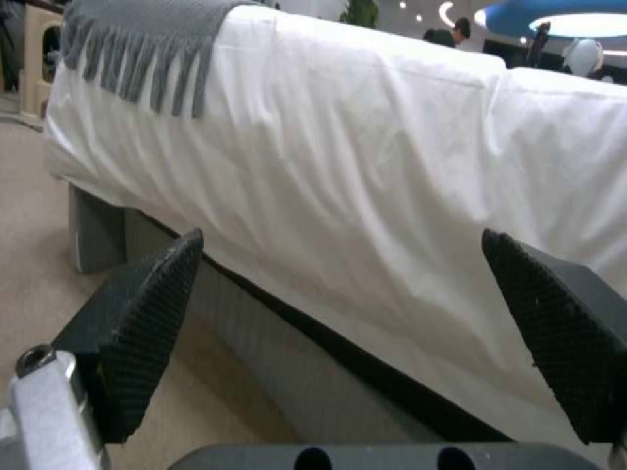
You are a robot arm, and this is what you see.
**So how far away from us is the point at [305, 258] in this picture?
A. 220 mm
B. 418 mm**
B

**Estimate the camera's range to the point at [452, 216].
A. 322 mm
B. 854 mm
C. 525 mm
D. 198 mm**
A

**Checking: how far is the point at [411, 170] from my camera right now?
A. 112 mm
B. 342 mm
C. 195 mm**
B

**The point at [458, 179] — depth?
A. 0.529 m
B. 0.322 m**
B

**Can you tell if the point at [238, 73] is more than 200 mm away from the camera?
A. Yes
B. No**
A

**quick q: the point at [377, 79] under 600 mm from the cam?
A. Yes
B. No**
A

